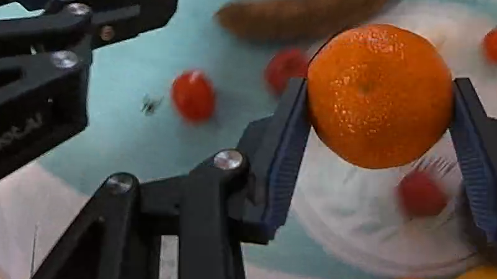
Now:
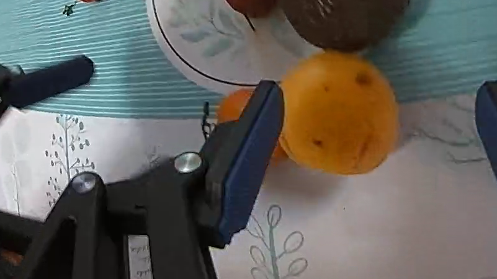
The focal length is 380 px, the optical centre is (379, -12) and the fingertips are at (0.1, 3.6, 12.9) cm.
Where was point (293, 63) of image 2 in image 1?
[439, 257]
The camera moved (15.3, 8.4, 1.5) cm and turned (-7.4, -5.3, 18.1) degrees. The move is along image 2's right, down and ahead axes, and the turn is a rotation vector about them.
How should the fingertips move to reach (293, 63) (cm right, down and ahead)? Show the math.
Same point in image 1: (439, 257)
Lens distortion: too large to triangulate
Depth by eye: about 20.0 cm
Right of the camera: about -4.7 cm
Down from the camera: about 4.1 cm
From the fingertips = (right, down, depth) - fingertips = (-4.7, 4.1, 20.0) - (0.1, 3.6, 12.9) = (-4.8, 0.5, 7.1) cm
Between the fingers? no
